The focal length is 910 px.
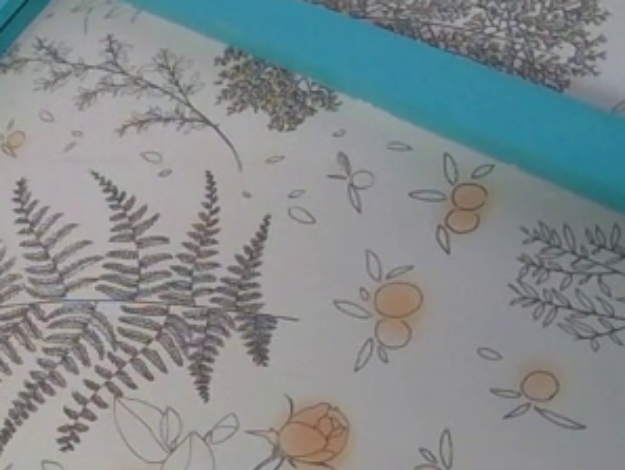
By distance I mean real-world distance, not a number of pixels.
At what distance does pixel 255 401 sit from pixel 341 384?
0.024 meters

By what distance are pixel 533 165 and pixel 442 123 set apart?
28mm

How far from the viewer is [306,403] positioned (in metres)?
0.252

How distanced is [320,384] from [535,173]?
8.3 centimetres

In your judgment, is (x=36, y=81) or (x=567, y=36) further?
(x=36, y=81)

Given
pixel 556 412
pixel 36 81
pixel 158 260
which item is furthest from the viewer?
pixel 36 81

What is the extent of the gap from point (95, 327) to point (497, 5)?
16.2 centimetres

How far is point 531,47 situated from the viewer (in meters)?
0.295

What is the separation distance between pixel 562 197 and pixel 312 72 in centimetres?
8.6

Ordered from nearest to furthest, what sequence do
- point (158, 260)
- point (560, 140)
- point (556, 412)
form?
point (556, 412) → point (560, 140) → point (158, 260)

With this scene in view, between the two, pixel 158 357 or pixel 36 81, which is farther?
pixel 36 81

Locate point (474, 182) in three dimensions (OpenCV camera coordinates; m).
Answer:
(0.044, -0.015, 0.276)

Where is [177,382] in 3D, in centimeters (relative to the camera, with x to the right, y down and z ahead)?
(-4.0, 4.3, 26.2)

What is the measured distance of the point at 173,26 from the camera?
0.334 meters

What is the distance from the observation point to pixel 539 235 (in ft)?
0.864

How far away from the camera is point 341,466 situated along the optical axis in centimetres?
24.1

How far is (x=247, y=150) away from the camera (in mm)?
298

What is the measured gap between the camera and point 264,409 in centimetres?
25.3

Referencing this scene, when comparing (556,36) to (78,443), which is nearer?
(78,443)

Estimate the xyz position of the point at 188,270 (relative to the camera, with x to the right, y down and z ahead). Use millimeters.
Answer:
(-39, 11, 280)

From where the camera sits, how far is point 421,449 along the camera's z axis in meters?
0.240

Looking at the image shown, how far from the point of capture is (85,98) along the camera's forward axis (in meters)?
0.326

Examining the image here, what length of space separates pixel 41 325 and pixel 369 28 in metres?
0.140
